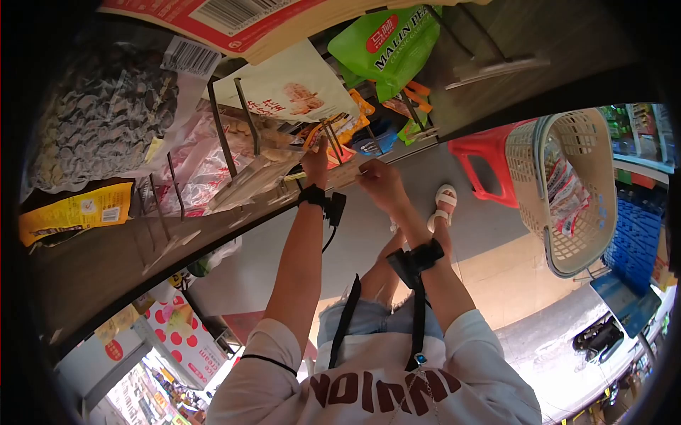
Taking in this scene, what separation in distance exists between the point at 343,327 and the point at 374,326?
0.229ft

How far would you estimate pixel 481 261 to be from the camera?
1305 millimetres

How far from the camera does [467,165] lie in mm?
825

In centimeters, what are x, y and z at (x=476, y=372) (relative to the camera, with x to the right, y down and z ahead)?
(15.5, 18.7, 19.0)

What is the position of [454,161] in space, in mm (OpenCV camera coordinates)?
(536, -320, 1033)

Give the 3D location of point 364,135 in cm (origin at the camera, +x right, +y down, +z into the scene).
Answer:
(4.0, -29.0, 68.7)

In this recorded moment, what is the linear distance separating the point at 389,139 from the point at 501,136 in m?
0.393

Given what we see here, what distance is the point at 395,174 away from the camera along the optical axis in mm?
352

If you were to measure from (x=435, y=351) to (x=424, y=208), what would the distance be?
30.20 inches

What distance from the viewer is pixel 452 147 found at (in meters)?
0.931

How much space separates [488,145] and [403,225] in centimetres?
51.1

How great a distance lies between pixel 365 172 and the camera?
15.37 inches

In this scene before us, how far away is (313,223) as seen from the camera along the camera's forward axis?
364 millimetres

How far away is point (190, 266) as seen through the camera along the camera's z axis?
1.471ft

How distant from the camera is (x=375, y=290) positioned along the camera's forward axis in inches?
22.89

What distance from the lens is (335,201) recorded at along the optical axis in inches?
17.06
